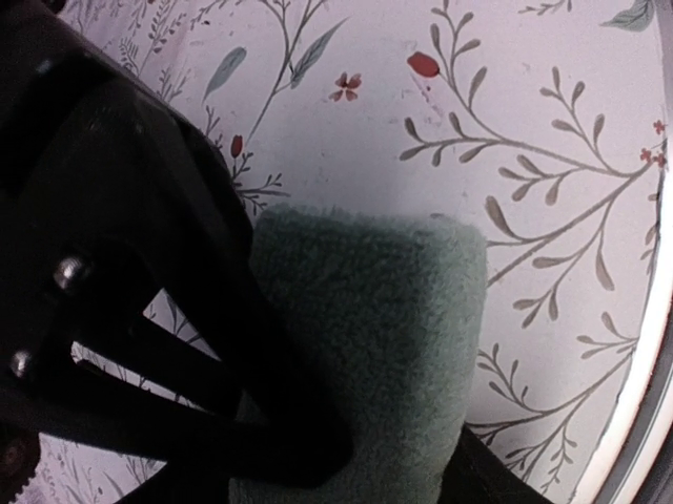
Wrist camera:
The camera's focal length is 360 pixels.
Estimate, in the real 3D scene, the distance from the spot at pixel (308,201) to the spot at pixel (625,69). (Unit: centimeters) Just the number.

10.8

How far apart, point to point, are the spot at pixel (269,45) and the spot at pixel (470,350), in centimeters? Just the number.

12.1

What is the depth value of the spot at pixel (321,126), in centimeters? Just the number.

11.0

